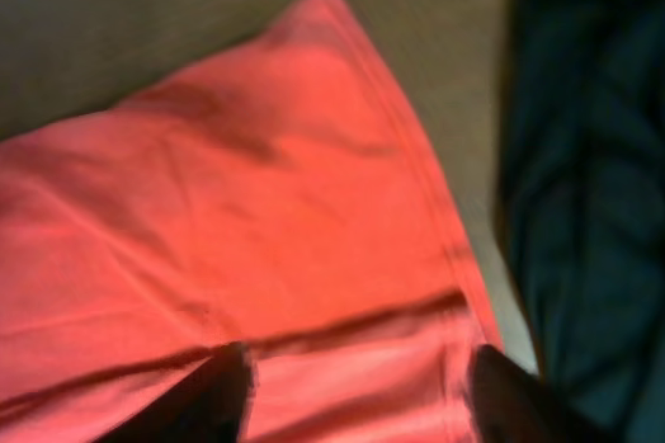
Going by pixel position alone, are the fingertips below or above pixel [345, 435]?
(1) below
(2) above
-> 2
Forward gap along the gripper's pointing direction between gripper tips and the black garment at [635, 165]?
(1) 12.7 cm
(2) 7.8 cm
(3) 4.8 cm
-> 1
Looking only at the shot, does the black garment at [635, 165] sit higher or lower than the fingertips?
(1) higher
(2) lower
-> 1
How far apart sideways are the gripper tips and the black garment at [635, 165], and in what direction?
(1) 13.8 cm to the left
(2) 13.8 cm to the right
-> 2
